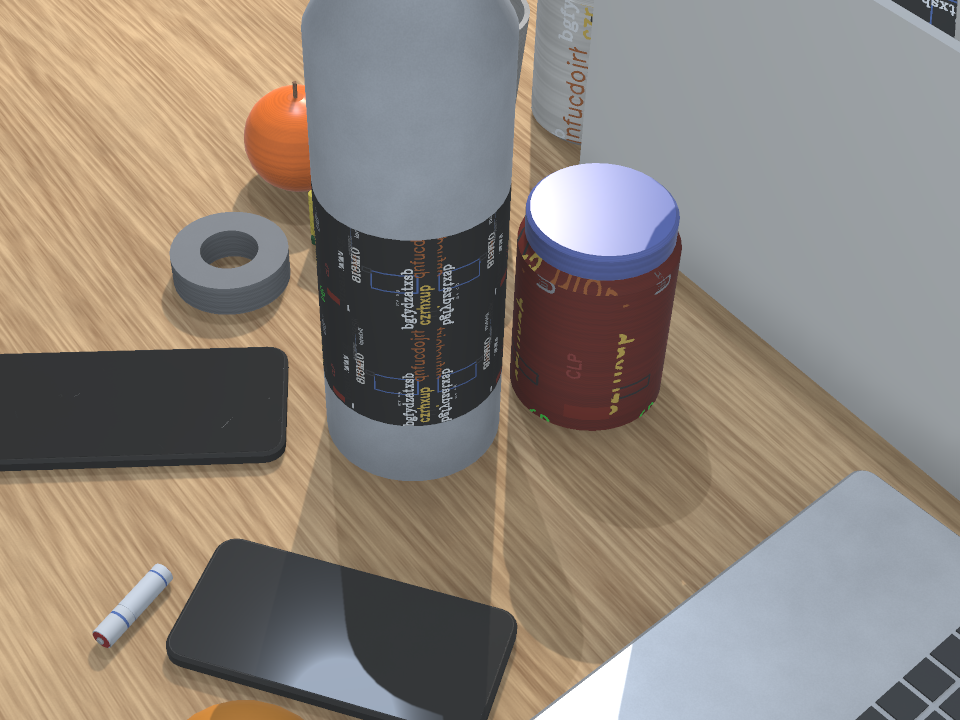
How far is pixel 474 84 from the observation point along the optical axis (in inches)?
23.35

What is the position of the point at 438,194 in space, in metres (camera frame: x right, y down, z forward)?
(-0.017, -0.068, 0.623)

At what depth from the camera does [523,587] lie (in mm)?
704

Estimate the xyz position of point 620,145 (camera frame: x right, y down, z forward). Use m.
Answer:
(0.079, -0.121, 0.860)

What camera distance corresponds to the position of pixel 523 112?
38.07 inches

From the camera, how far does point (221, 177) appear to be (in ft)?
2.994

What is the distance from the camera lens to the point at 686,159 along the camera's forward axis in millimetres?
815

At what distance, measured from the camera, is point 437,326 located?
676 mm

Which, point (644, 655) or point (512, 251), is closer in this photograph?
point (644, 655)

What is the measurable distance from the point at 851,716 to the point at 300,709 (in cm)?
23.5

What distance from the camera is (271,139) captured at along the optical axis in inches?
34.04

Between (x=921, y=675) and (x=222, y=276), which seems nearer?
(x=921, y=675)

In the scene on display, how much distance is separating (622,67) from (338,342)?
244 millimetres

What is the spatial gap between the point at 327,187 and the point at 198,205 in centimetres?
27.4

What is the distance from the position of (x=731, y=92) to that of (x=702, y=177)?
6.1 centimetres

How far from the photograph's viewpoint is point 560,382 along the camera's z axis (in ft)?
2.450

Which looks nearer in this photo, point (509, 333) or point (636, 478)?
point (636, 478)
